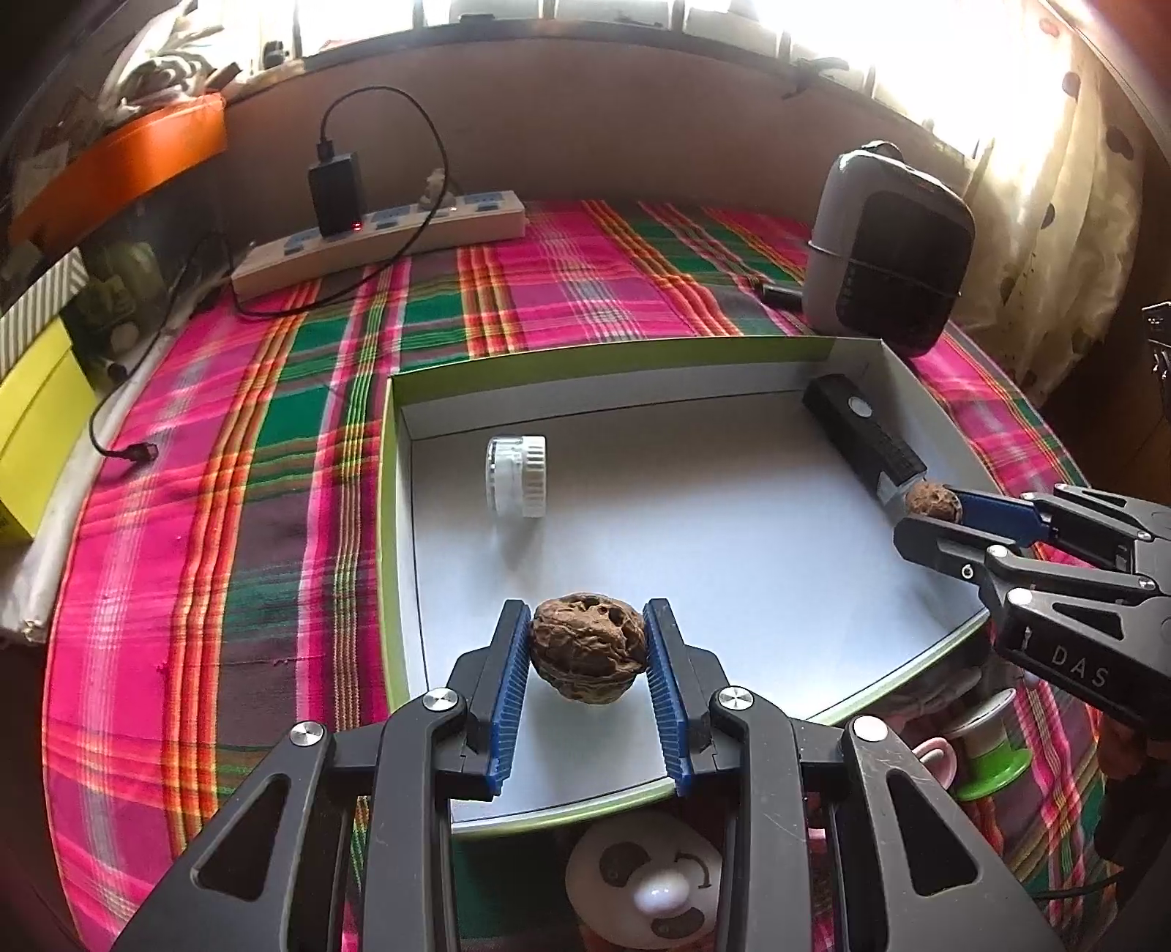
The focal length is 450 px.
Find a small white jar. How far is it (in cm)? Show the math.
Pixel: (518, 477)
Endpoints: (515, 436), (515, 517)
Span in the image = 517 − 436 = 81 px
True span ≈ 2.6 cm
Depth = focal length × true span / span in the image = 450 × 2.6 / 81 = 14.4 cm
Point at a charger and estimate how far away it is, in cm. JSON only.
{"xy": [336, 195], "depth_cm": 25.4}
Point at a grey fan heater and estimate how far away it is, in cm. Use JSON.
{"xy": [886, 250], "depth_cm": 19.2}
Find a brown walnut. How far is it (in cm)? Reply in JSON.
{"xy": [590, 649], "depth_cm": 9.8}
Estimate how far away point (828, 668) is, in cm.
12.7
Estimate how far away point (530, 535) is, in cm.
15.2
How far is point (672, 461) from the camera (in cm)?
17.6
